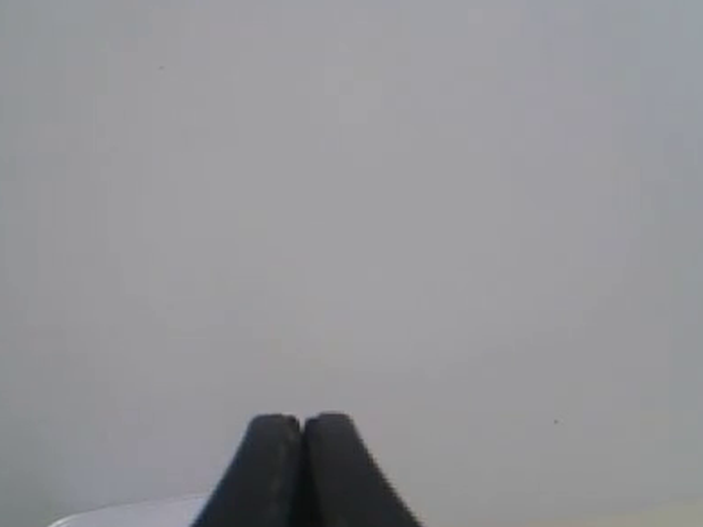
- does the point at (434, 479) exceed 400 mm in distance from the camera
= Yep
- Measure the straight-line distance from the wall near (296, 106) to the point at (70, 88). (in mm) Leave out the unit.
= 181
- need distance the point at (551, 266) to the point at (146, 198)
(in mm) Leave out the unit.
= 325
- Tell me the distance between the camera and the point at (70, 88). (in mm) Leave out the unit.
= 688
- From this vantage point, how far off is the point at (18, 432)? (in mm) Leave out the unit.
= 748
